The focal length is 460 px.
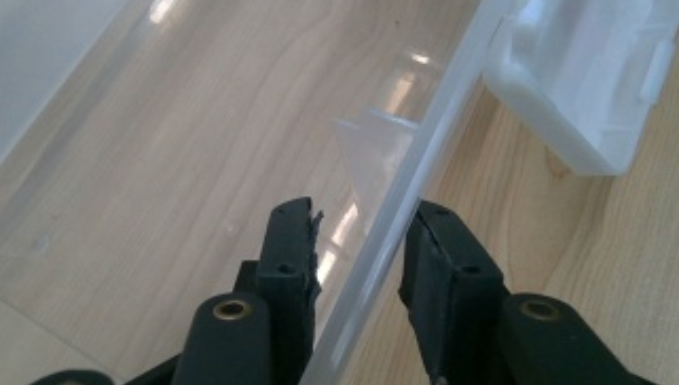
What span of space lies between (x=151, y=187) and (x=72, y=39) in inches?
4.06

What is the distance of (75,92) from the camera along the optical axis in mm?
222

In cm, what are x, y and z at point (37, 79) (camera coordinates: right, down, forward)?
(-15.5, -5.8, 22.7)

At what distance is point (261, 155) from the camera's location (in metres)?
0.198

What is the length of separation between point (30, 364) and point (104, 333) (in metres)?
0.033

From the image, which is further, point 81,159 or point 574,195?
point 81,159

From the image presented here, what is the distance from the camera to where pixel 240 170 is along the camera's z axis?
0.196 metres

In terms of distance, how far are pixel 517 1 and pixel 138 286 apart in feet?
0.541

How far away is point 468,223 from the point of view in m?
0.178

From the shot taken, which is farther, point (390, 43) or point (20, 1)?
point (20, 1)

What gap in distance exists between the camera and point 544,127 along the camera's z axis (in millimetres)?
113

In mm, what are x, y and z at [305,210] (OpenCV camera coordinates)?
(-8, 4, 102)

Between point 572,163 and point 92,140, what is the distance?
0.198 m

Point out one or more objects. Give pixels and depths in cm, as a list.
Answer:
- white latch (593,53): 12.9 cm

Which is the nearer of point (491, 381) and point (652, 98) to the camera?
point (491, 381)

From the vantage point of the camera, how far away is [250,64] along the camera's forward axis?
21.6cm

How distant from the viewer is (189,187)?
196 mm

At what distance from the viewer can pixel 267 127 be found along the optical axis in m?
0.203
